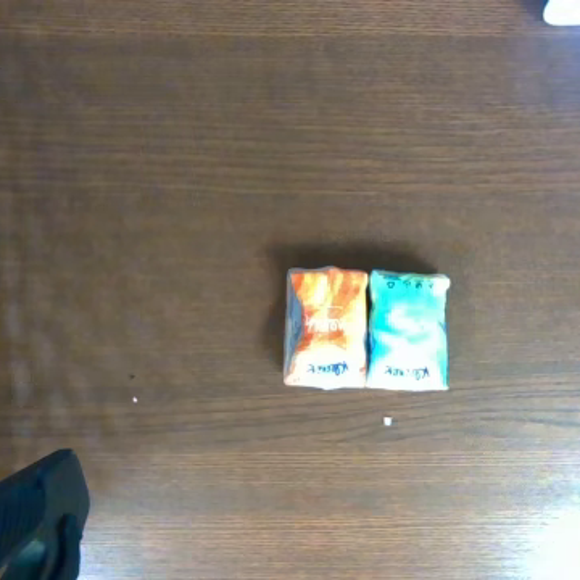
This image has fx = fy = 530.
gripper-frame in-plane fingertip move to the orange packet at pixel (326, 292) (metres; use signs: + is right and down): -0.013, 0.073
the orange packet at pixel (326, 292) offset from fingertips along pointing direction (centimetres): 22.3
